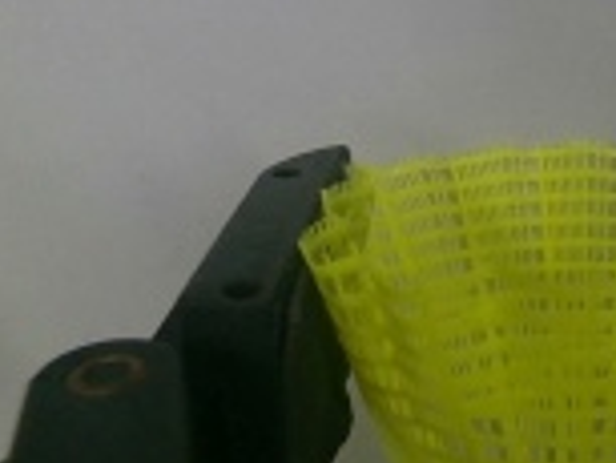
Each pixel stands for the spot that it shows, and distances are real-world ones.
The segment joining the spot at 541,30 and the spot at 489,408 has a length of 2.6 inches.
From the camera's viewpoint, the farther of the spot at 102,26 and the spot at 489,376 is the spot at 102,26.
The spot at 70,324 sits 5.2 inches from the camera.
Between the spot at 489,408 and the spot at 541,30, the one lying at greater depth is the spot at 541,30.
